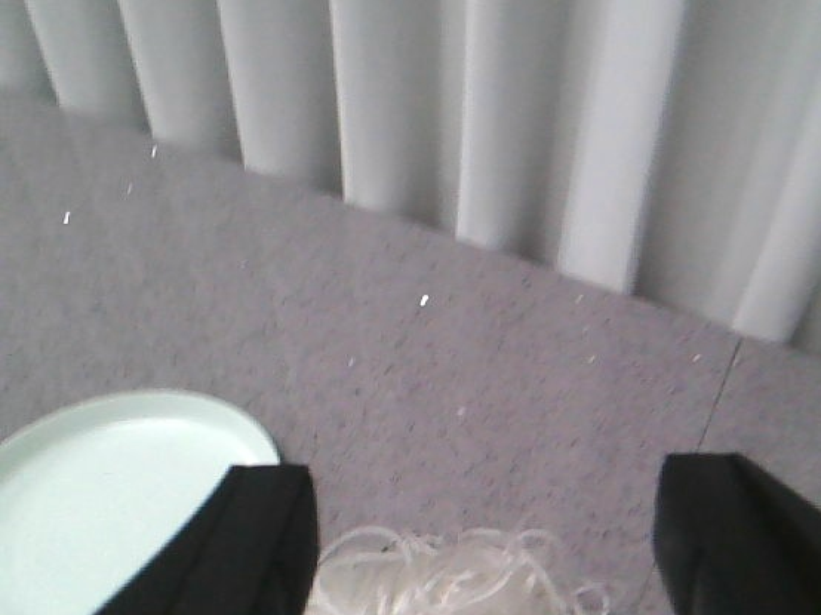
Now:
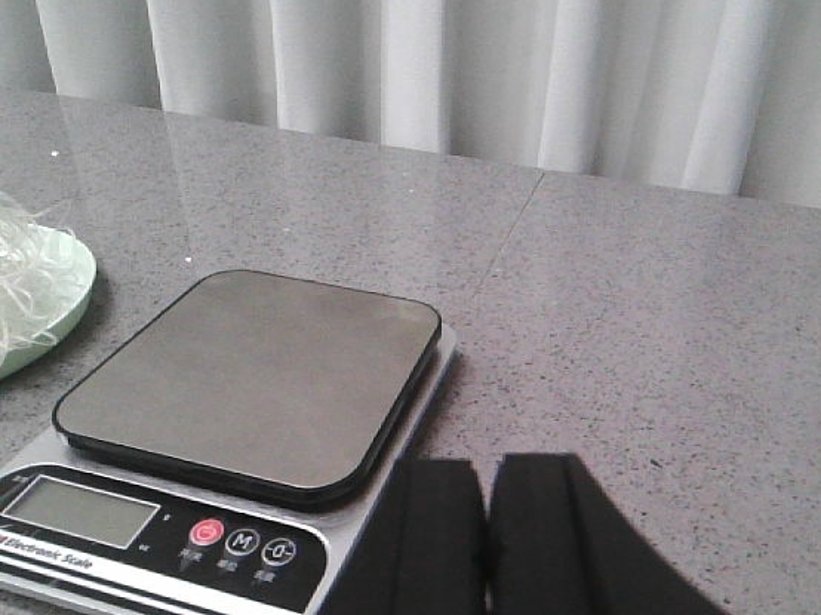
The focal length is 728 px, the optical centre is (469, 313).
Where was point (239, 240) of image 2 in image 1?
[415, 426]
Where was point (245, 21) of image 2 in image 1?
[436, 126]
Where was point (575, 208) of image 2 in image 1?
[774, 409]
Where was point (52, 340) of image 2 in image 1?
hidden
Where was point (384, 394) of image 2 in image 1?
out of view
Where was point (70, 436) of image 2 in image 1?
out of view
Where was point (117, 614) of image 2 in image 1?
out of view
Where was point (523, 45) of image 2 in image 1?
[739, 199]
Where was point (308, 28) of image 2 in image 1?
[502, 150]
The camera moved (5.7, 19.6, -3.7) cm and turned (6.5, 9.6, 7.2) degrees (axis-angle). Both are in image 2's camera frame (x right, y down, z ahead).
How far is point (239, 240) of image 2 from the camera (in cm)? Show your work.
Same point in image 1: (415, 426)
Lens distortion: small
With the camera's turn undone = (415, 426) rotated by (-6.5, -9.6, -7.2) degrees = (308, 531)
Disparity in y = 531 − 240 = 291 px
Pixels from centre = 531 − 313 = 218 px
Depth = (focal length × move down − pixels from centre × move ahead) ÷ disparity = (728 × 19.6 − 218 × (-3.7)) ÷ 291 = (14268.8 − (-806.6)) ÷ 291 = 15075.4 ÷ 291 = 51.8 cm
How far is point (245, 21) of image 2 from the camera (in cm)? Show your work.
Same point in image 1: (436, 126)
Lens distortion: small
With the camera's turn undone = (436, 126) rotated by (-6.5, -9.6, -7.2) degrees = (296, 222)
Disparity in y = 222 − 21 = 201 px
Pixels from centre = 222 − 313 = -91 px
Depth = (focal length × move down − pixels from centre × move ahead) ÷ disparity = (728 × 19.6 − (-91) × (-3.7)) ÷ 201 = (14268.8 − 336.7) ÷ 201 = 13932.1 ÷ 201 = 69.3 cm
